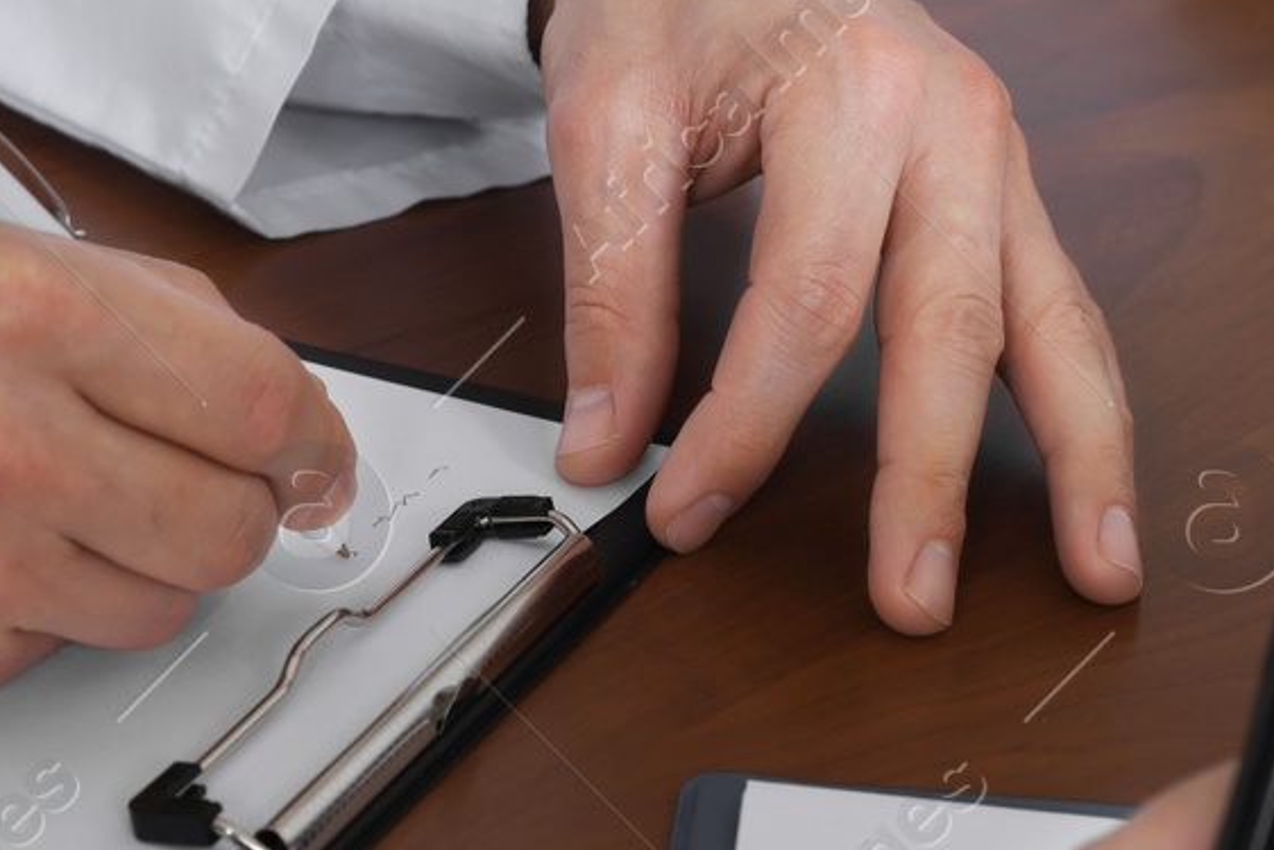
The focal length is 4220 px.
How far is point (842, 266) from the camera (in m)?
0.844
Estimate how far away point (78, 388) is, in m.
0.774
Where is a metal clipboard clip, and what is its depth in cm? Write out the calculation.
Position in the image: (402, 717)
Edge pixels: (146, 844), (581, 524)
Apparent span = √((581 − 146)² + (844 − 524)²) = 540 px
Real span ≈ 9.6 cm
Distance from the camera = focal length × real span ÷ apparent span = 4220 × 9.6 ÷ 540 = 75.0 cm
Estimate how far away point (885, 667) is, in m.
0.783
